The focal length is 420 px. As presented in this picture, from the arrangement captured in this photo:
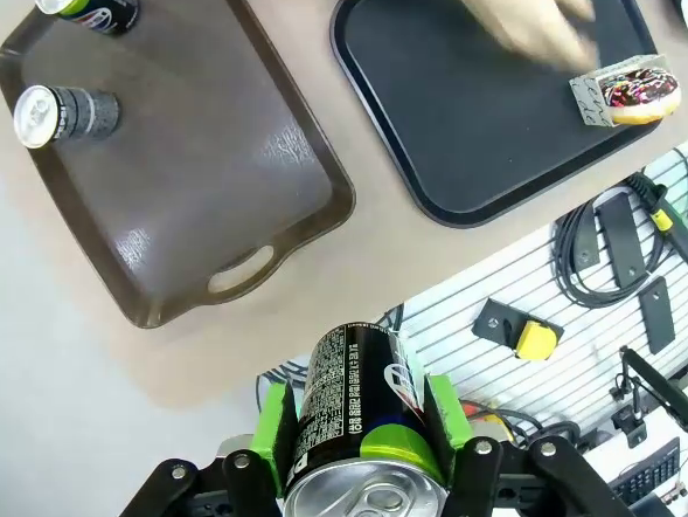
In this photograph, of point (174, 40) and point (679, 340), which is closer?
point (174, 40)

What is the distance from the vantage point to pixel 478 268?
0.60 metres

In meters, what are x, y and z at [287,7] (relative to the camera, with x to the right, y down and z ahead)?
(-0.055, -0.241, 0.355)

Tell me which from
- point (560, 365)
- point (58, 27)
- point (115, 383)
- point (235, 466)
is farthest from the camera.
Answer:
point (560, 365)

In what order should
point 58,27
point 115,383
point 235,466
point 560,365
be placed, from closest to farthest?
1. point 235,466
2. point 58,27
3. point 115,383
4. point 560,365

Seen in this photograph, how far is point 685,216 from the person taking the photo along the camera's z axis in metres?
0.57

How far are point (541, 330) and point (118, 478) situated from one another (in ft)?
2.37

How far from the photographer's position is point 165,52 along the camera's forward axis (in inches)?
14.22

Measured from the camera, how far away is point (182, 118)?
15.11 inches

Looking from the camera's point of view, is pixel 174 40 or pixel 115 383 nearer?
pixel 174 40

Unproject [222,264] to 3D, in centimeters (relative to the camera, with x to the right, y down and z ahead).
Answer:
(-12.8, 0.6, 43.3)

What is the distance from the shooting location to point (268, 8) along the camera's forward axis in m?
0.35

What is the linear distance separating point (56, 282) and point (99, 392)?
16.3 cm

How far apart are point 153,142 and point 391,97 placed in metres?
0.24

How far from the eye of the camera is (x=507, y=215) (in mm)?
424

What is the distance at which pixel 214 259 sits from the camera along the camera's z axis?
0.43 m

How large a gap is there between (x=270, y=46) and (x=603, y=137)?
362 mm

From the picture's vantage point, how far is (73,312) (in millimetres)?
451

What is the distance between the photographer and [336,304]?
0.45 metres

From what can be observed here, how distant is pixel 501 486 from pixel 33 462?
0.82 meters

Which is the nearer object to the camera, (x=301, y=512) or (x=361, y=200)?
(x=301, y=512)

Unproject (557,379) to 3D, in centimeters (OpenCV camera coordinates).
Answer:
(38.6, 21.4, 67.1)

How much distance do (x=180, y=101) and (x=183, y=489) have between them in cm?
38.0
